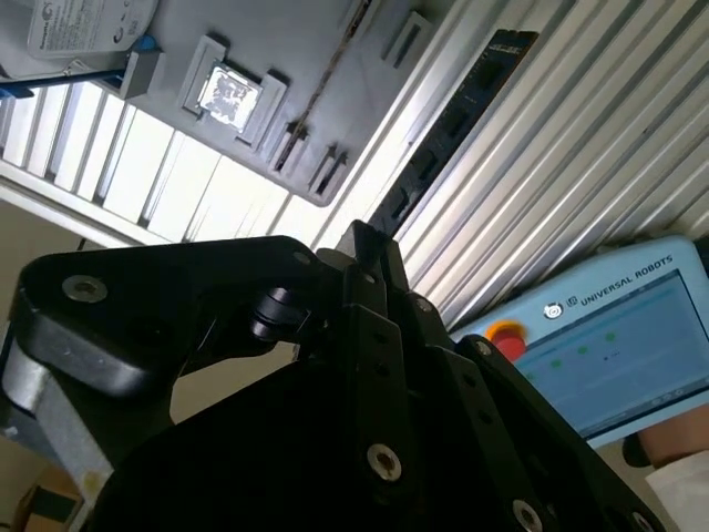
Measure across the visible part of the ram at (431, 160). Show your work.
Actual span ~ 7.3 cm
Edge pixels: (383, 232), (517, 32)
Apparent span = sqrt((517 - 383)**2 + (232 - 32)**2) = 241 px
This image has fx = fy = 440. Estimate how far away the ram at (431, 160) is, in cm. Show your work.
Distance from the camera = focal length * actual span / apparent span = 440 * 7.3 / 241 = 13.3 cm
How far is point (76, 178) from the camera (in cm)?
36.0
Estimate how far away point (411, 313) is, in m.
0.116
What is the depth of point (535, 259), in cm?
39.9
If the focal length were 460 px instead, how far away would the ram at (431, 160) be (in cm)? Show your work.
Distance from the camera = focal length * actual span / apparent span = 460 * 7.3 / 241 = 13.9 cm
